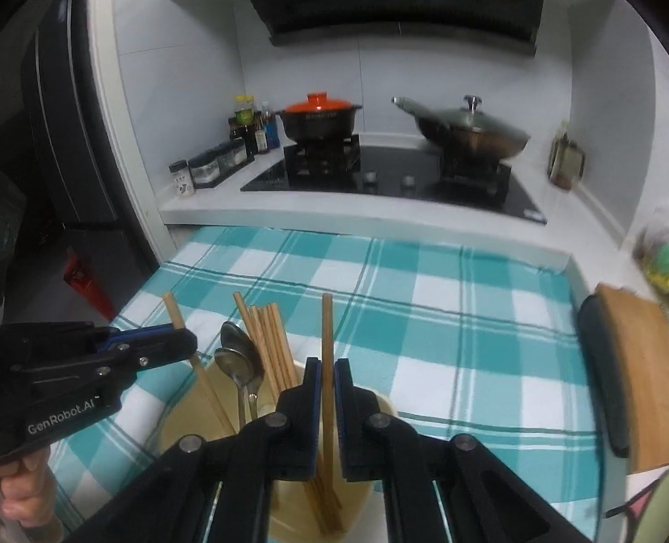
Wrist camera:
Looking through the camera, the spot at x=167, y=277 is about 51.9cm away.
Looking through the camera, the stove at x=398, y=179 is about 64.8cm away.
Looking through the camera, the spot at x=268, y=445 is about 6.3cm away.
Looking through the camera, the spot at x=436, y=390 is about 29.8cm away.
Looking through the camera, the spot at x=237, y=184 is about 72.8cm away.
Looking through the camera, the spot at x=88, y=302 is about 121.8cm away.
